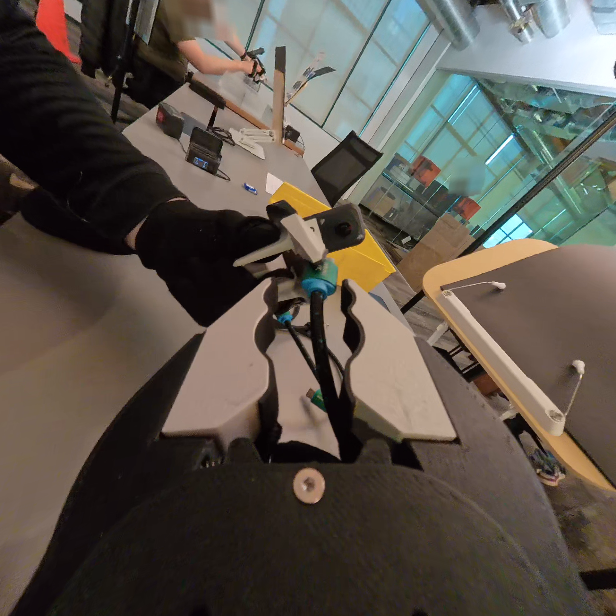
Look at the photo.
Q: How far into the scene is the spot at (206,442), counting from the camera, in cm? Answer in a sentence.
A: That's 6 centimeters.
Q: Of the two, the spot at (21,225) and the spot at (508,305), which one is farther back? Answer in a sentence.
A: The spot at (508,305) lies farther out.
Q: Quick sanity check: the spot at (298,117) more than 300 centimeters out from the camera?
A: yes
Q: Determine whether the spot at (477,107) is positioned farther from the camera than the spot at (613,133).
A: yes
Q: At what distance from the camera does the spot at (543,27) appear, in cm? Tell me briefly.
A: 274 centimeters.
